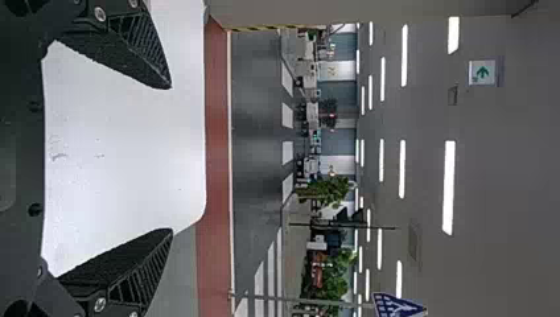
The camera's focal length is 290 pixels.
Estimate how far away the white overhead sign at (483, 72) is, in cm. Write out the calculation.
Real size: about 23.6 cm
Edges: (469, 72), (495, 72)
Size in the image = 495 - 469 = 26 px
Depth = focal length * real size / size in the image = 290 * 23.6 / 26 = 263.2 cm
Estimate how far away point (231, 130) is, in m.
3.396
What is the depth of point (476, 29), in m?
3.170
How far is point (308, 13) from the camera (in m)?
2.518
